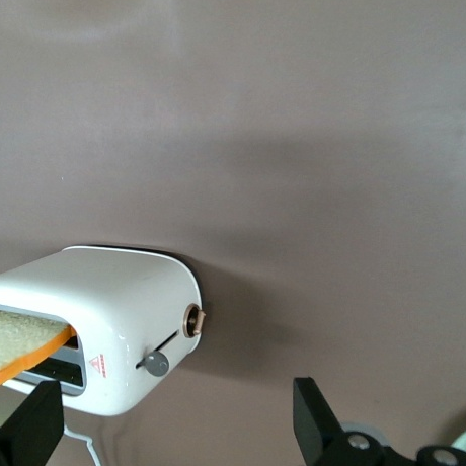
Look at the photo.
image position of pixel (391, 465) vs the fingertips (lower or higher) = Lower
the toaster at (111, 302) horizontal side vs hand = Left
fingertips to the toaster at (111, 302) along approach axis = 8.1 in
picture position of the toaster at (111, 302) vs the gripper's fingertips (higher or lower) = Higher
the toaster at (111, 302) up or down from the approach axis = Down
